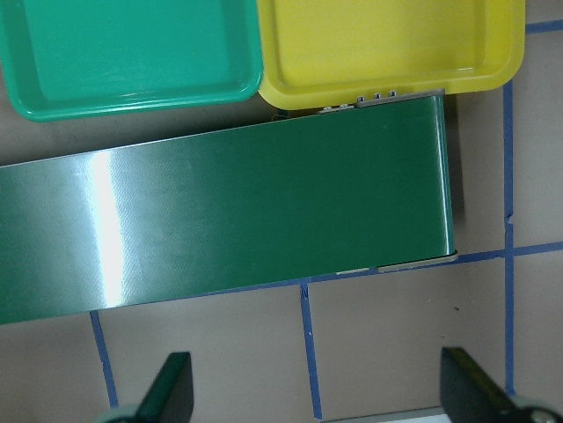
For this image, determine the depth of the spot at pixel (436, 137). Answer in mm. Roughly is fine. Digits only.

369

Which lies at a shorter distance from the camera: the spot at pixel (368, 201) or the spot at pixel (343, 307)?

spot at pixel (368, 201)

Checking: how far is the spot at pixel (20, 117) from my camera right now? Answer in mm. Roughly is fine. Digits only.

426

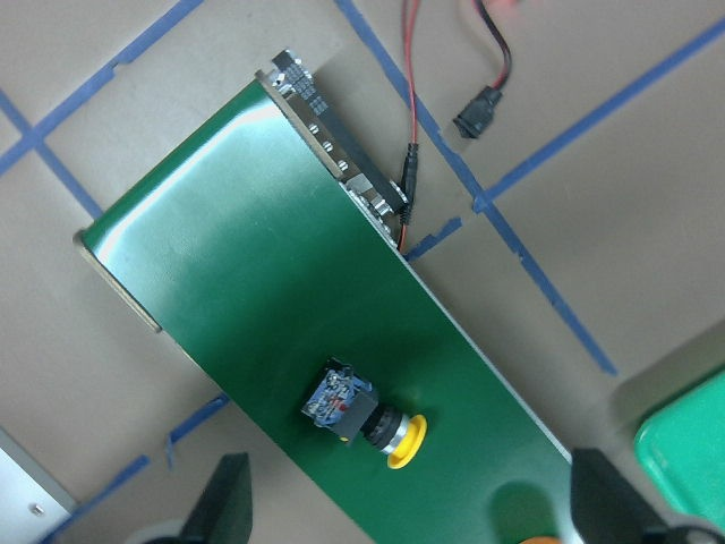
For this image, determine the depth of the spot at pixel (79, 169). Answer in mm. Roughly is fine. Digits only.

394

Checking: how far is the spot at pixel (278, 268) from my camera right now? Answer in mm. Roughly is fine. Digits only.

334

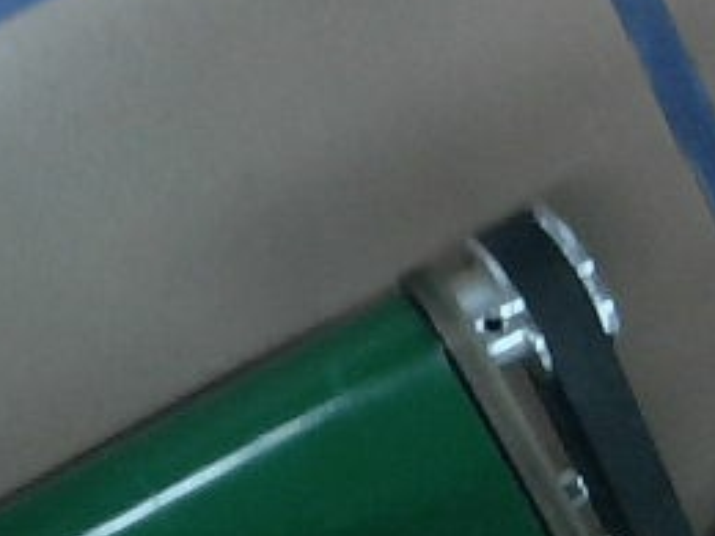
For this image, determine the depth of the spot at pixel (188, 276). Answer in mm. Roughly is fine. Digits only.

267

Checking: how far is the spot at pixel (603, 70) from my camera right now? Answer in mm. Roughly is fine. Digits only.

275

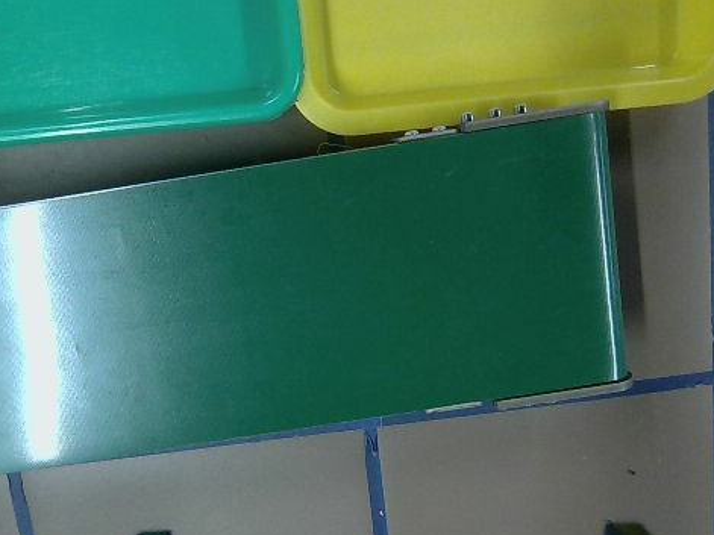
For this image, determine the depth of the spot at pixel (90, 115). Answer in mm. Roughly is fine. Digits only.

417

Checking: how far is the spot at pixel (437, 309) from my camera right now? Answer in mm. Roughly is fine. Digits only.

391

